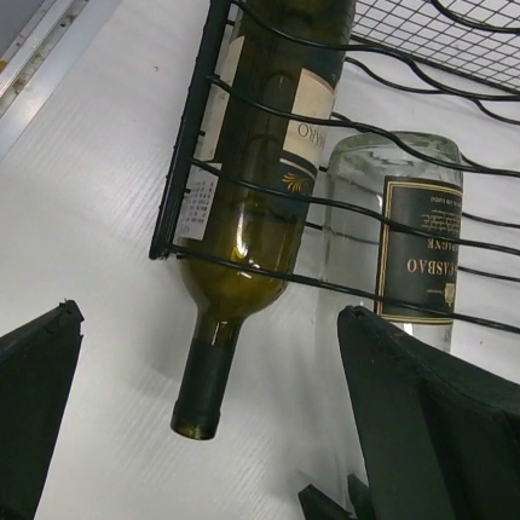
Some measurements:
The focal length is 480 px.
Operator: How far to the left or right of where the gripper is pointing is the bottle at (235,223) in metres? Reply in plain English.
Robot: From here, 0.008 meters to the right.
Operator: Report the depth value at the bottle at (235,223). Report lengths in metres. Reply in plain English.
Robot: Depth: 0.271 meters.
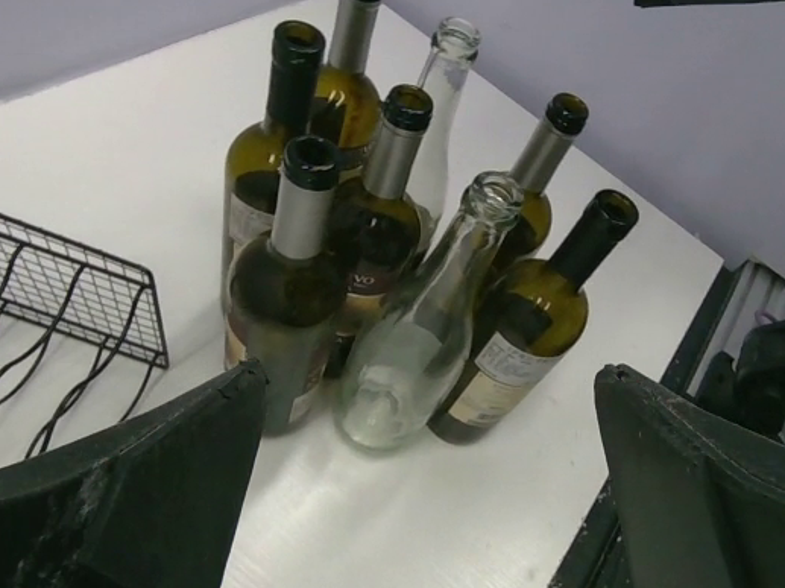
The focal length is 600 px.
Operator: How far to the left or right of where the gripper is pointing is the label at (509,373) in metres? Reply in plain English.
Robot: From here, 0.045 meters to the right.
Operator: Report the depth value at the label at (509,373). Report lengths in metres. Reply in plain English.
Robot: Depth: 0.441 meters.
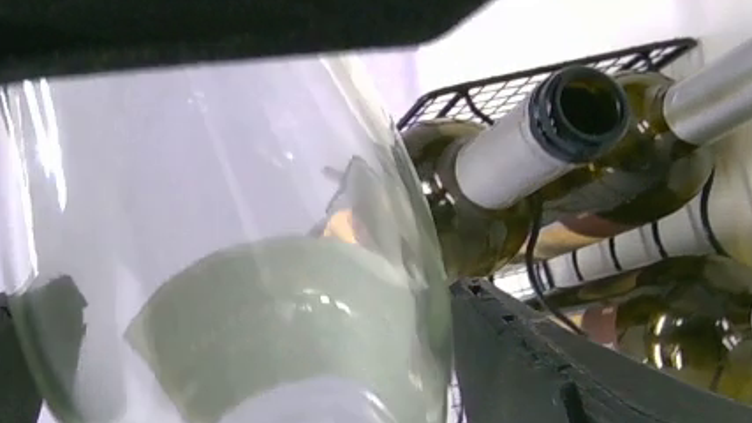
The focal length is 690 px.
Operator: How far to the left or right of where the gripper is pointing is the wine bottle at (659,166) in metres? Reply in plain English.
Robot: From here, 0.171 meters to the right.
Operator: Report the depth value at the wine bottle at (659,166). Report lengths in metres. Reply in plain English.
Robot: Depth: 0.301 meters.
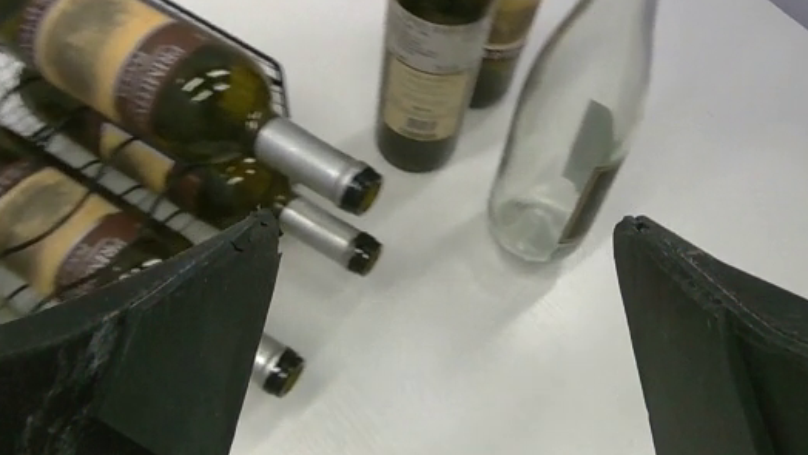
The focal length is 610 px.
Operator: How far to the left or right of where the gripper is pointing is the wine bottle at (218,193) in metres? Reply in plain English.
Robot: From here, 0.168 meters to the left.
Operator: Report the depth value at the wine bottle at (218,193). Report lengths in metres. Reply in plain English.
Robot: Depth: 0.410 meters.
